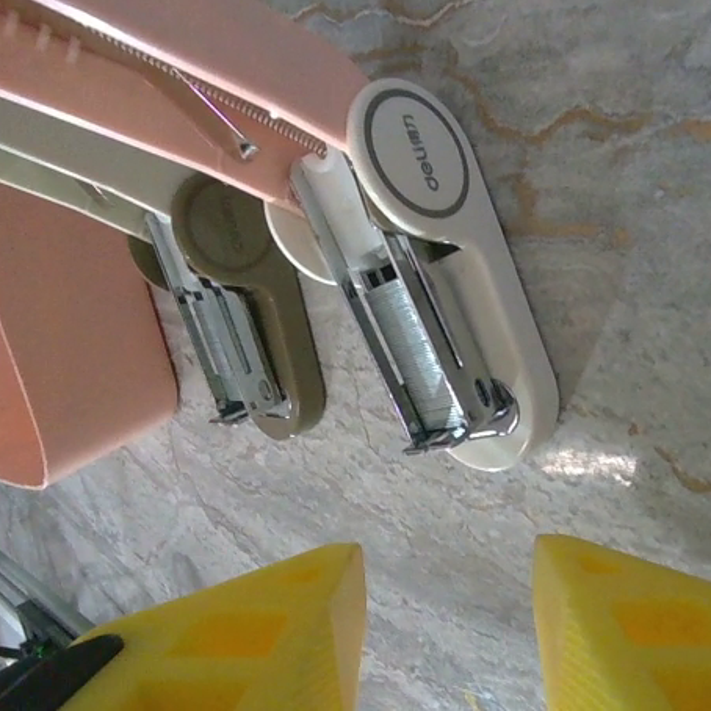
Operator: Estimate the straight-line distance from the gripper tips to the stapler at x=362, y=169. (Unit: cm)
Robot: 6.0 cm
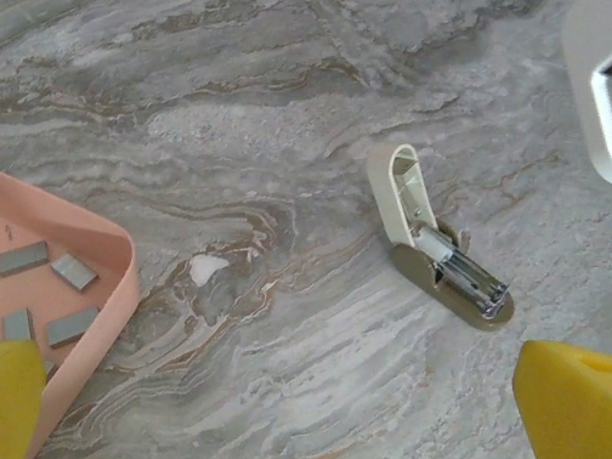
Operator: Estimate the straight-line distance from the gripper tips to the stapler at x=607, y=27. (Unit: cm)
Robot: 15.5 cm
